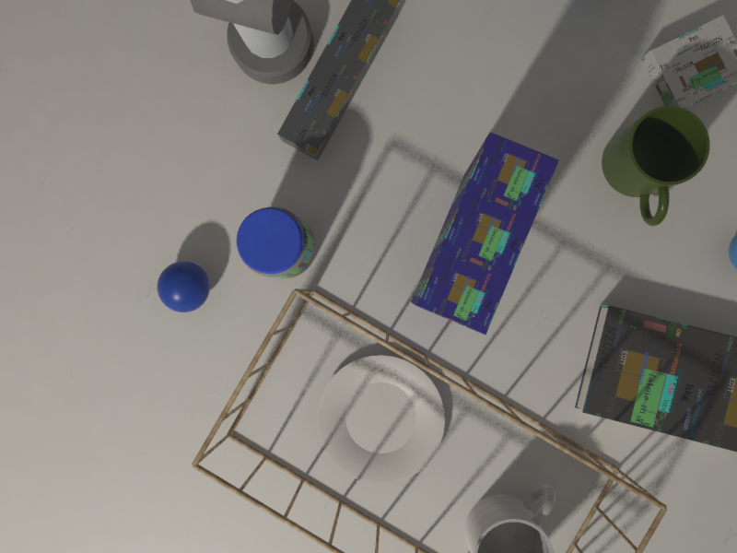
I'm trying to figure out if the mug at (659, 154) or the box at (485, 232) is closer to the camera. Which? The box
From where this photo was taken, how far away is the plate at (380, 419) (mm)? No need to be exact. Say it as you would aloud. Seven hundred eighty-eight millimetres
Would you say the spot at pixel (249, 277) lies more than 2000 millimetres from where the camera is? Nope
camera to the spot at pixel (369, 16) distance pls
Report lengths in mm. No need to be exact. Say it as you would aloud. Seven hundred sixty-five millimetres
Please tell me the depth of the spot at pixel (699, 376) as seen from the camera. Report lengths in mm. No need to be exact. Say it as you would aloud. Seven hundred forty-eight millimetres
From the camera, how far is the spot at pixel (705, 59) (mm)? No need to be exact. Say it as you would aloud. Seven hundred sixty millimetres
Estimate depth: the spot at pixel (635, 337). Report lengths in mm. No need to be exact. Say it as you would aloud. Seven hundred fifty-one millimetres
